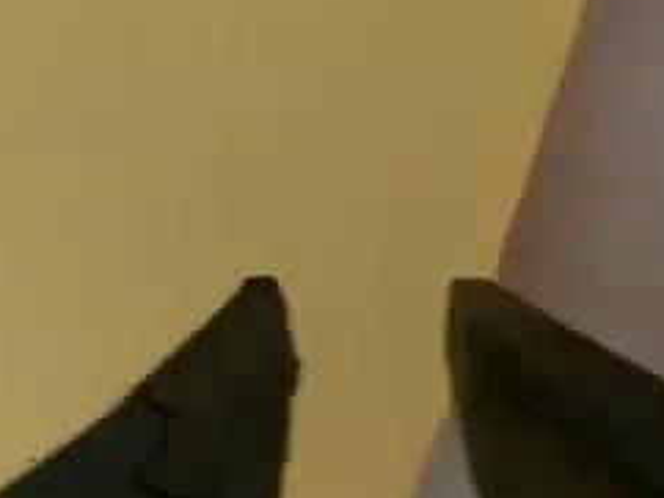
The distance from the camera to the spot at pixel 92,339 exceeds that to the spot at pixel 332,177 by 2 cm.
Of the spot at pixel 100,268 and the spot at pixel 480,246, the camera is closer to the spot at pixel 480,246.
The range from the camera to the spot at pixel 615,436 is 7 cm.
